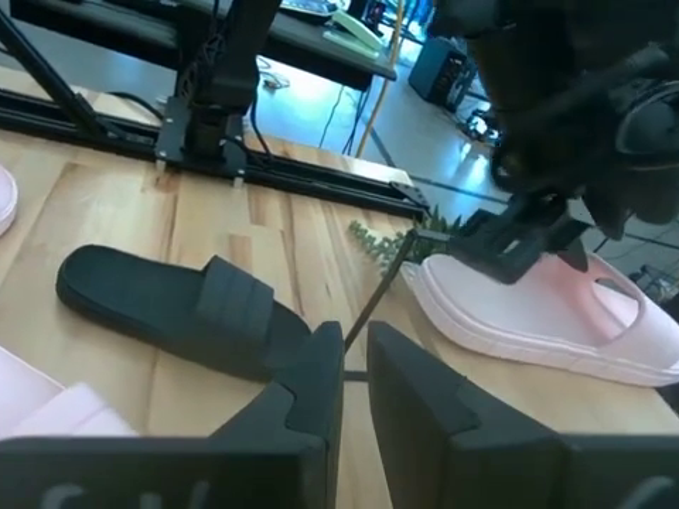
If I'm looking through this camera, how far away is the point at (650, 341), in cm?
Roughly 33.2 centimeters from the viewpoint.
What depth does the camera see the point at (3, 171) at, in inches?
Roughly 17.8 inches.
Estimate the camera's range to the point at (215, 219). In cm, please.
It's roughly 58.0 centimeters from the lens.
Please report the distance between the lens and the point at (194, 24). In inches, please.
Close to 34.6 inches.
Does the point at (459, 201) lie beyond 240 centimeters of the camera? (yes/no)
Yes.
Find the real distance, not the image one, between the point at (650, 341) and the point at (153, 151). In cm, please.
Around 59.9 centimeters.
